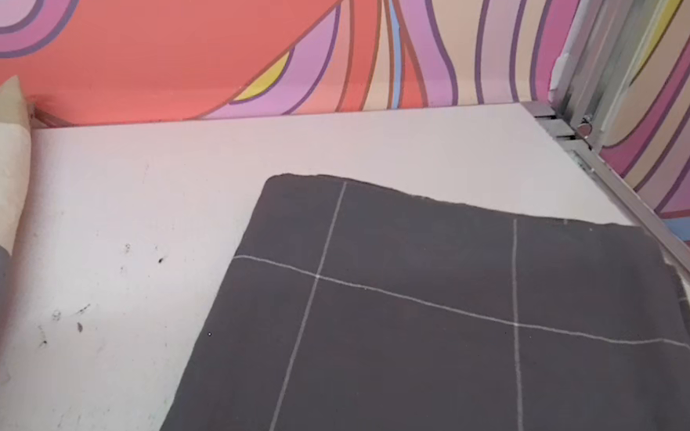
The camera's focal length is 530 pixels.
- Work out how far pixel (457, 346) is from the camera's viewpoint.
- ~23.6 cm
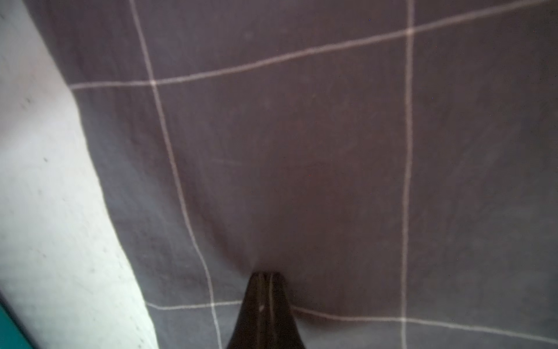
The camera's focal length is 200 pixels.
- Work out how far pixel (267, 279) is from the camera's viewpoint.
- ~9.0 cm
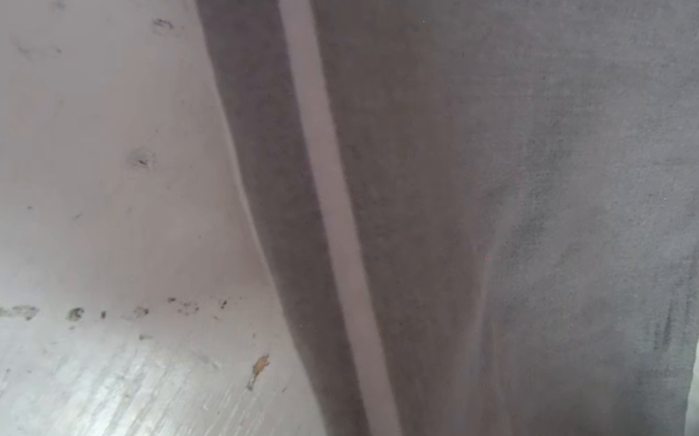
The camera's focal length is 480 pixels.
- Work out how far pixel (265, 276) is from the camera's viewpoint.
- ~14.9 cm
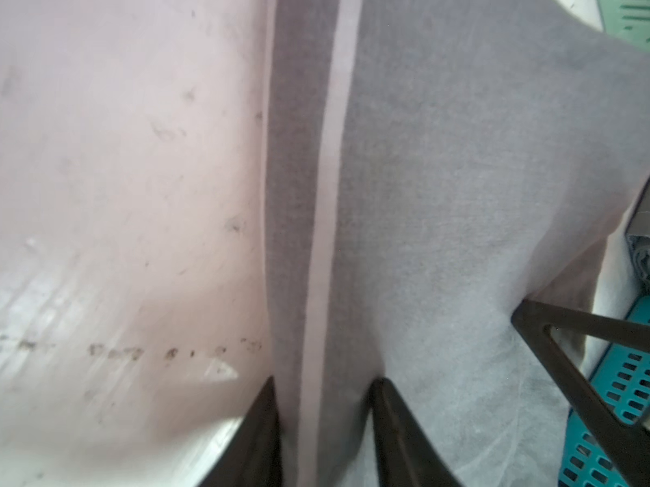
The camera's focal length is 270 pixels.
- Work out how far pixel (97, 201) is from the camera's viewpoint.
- ~6.6 cm
